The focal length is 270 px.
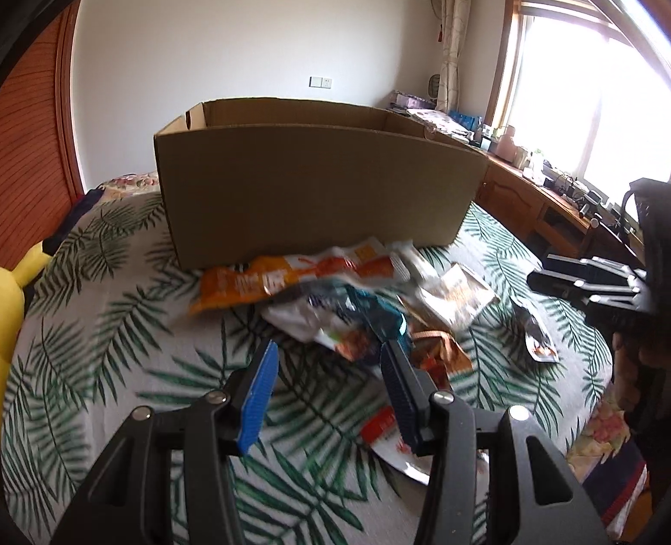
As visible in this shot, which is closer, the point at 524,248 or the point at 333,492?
the point at 333,492

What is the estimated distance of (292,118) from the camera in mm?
343

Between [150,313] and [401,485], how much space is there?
210 mm

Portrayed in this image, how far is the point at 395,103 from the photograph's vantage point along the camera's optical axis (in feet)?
5.92

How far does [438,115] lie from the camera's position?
154.7 cm

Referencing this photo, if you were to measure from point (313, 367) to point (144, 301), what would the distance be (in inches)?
5.79

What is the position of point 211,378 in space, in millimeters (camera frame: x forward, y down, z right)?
(143, 66, -77)

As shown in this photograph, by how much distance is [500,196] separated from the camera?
1156 mm

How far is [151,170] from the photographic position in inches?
60.10

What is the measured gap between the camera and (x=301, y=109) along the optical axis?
0.34 metres

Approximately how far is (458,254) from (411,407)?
0.26 m

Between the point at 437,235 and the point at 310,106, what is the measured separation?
0.862 ft

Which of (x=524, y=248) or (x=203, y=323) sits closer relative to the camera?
(x=203, y=323)

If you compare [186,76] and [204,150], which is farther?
[186,76]

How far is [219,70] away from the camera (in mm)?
1276

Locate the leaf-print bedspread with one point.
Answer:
(95, 337)

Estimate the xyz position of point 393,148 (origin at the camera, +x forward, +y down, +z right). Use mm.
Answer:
(189, -98, 46)

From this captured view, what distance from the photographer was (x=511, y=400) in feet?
0.51
